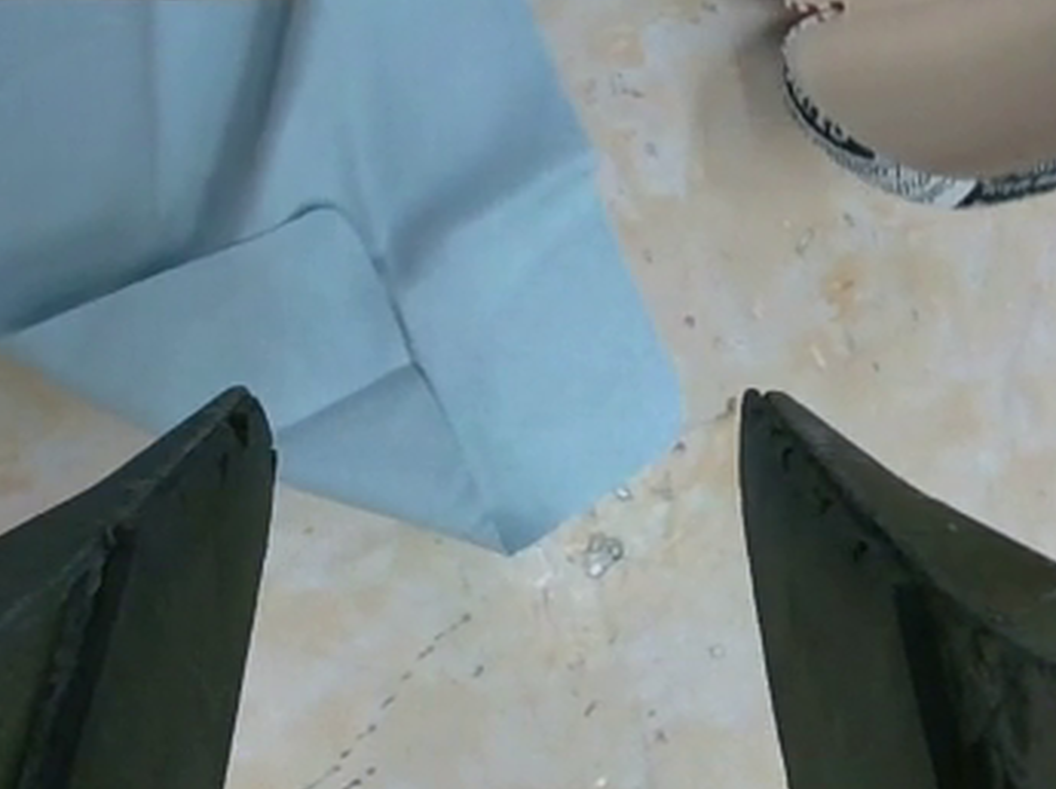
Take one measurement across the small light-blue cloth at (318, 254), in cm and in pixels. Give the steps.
Real size ≈ 12.1 cm
Endpoints: (0, 347), (594, 174)
Apparent size = sqrt((594 - 0)^2 + (347 - 174)^2) = 619 px
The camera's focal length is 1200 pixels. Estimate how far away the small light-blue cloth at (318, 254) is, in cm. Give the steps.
Depth = focal length * real size / apparent size = 1200 * 12.1 / 619 = 23.5 cm
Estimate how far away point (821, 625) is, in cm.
11.1
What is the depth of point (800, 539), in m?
0.121
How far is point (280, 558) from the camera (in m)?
0.234
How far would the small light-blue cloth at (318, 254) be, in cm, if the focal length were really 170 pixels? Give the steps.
Depth = focal length * real size / apparent size = 170 * 12.1 / 619 = 3.3 cm
